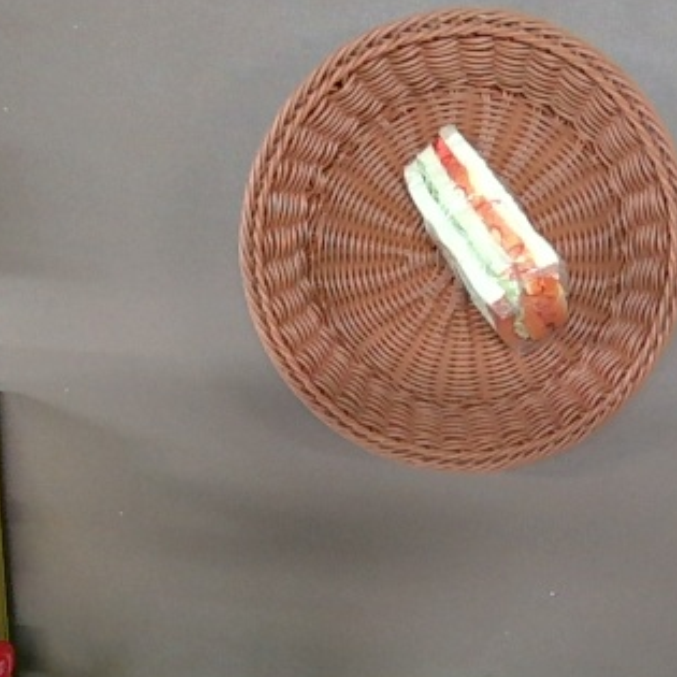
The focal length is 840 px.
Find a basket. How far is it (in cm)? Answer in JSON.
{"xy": [366, 319], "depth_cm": 59.8}
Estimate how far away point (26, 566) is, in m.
0.680
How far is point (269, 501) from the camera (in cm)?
65.3
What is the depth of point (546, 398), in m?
0.593
